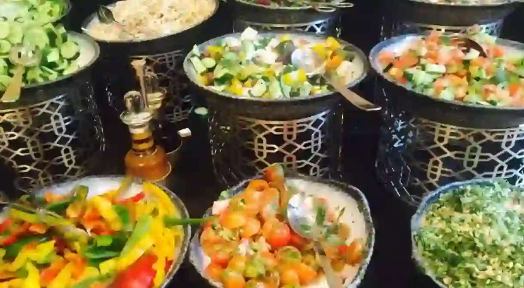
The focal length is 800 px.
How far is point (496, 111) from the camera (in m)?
1.296
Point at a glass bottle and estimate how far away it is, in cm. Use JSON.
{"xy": [143, 142], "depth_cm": 148.9}
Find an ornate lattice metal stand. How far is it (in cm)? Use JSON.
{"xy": [273, 144], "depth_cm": 141.8}
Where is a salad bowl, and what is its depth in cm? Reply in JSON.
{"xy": [274, 104], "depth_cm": 133.6}
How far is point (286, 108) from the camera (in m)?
1.347
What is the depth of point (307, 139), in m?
1.417
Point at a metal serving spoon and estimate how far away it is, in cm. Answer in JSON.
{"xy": [319, 68], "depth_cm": 144.9}
